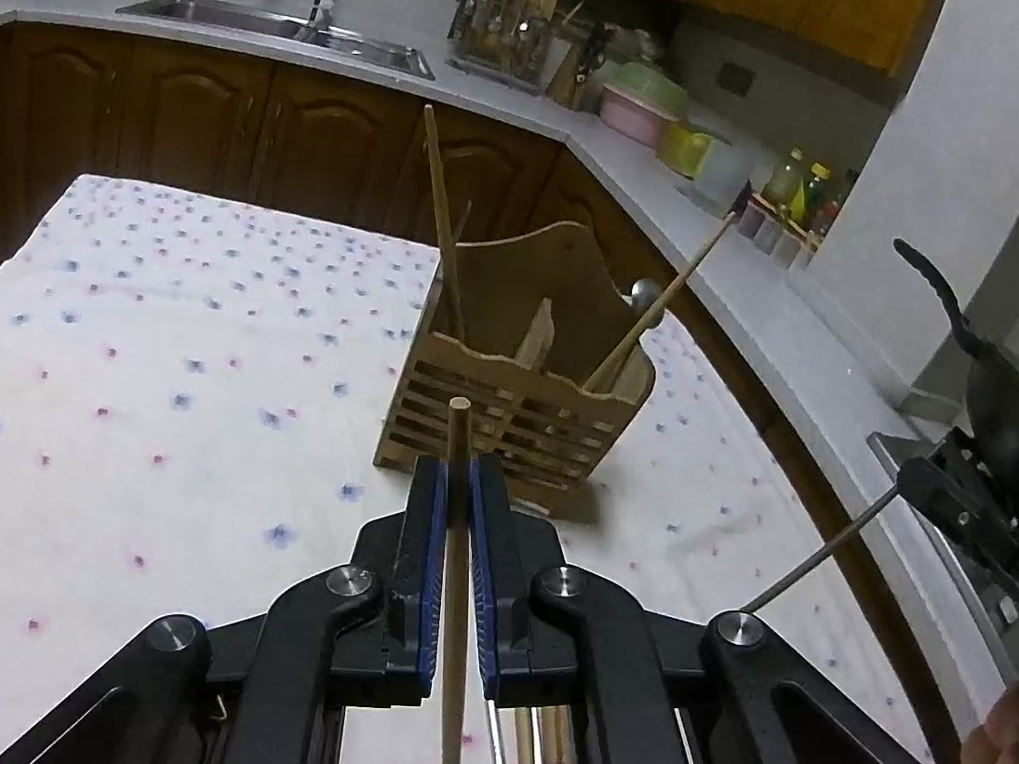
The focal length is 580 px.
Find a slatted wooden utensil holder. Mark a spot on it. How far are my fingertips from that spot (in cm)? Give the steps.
Where the fingertips would meet: pixel (449, 476), depth: about 13.1 cm
Slatted wooden utensil holder: pixel (543, 304), depth: about 37.0 cm
Ahead = object depth - fingertip depth = 37.0 - 13.1 = 23.9 cm
Right of the fingertips: about 6.0 cm
Down from the fingertips: about -4.9 cm
Total distance = sqrt(ahead^2 + right^2 + down^2) = sqrt(23.9^2 + 6.0^2 + (-4.9)^2) = 25.1 cm
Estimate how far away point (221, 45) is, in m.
1.088
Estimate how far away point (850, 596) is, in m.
0.403
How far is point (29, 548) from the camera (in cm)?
23.1
